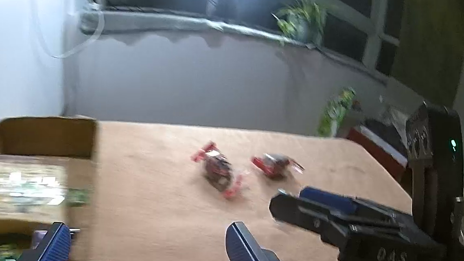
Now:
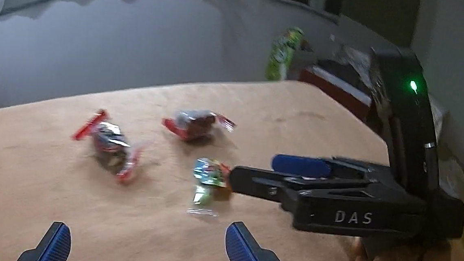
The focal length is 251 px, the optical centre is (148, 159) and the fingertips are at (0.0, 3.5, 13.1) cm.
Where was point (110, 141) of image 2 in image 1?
[222, 166]
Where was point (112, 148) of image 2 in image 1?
[222, 171]
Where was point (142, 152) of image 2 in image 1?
[241, 178]
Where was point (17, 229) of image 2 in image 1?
[148, 219]
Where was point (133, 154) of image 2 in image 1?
[236, 179]
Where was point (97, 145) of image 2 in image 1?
[209, 168]
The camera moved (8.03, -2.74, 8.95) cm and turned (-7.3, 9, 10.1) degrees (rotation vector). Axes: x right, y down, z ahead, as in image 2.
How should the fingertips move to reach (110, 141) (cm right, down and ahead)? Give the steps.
In image 1: (222, 166)
Lens distortion: small
Corrected for the turn = (222, 166) rotated by (7.3, -9, -10.1) degrees = (179, 125)
Disparity in x = 179 - 110 = 69 px
Pixels from centre = 179 - 148 = 31 px
Depth = (focal length * move right - pixels from centre * move ahead) / disparity = (251 * 8.03 - 31 * 8.95) / 69 = (2015.53 - 277.45) / 69 = 1738.08 / 69 = 25.2 cm
Right of the camera = (x - centre x) * depth / focal length = (110 - 148) * 25.2 / 251 = -3.8 cm
Down from the camera = (y - centre y) * depth / focal length = (141 - 159) * 25.2 / 251 = -1.8 cm
Offset = (right, down, depth) - fingertips = (-3.8, -1.8, 25.2) - (0.0, 3.5, 13.1) = (-3.8, -5.3, 12.1) cm
Between the fingers? no
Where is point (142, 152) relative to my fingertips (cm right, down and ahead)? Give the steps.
In image 1: (241, 178)
Lens distortion: too large to triangulate
Estimated depth ~ 27.9 cm
Right of the camera = (x - centre x) * depth / focal length = (142 - 148) * 27.9 / 251 = -0.7 cm
Down from the camera = (y - centre y) * depth / focal length = (152 - 159) * 27.9 / 251 = -0.8 cm
Offset = (right, down, depth) - fingertips = (-0.7, -0.8, 27.9) - (0.0, 3.5, 13.1) = (-0.7, -4.3, 14.8) cm
Between the fingers? no
